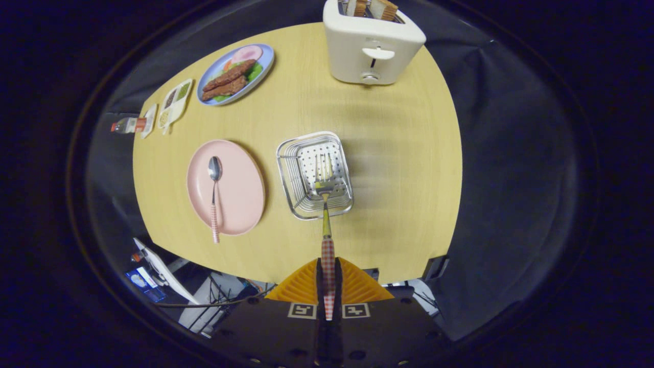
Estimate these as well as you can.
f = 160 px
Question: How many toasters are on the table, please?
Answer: One toaster

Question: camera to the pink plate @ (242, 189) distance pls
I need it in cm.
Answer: 27.3 cm

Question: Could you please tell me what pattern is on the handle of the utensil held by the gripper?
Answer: A checkered pattern

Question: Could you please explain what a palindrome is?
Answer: A palindrome is a word or phrase that reads the same forwards and backwards, such as "level".

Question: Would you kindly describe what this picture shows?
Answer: A gripper holds a fork with a patterned handle over a metal basket on a wooden table, with a spoon on a plate, a dish of food and a toaster nearby.

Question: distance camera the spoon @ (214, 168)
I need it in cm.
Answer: 25.7 cm

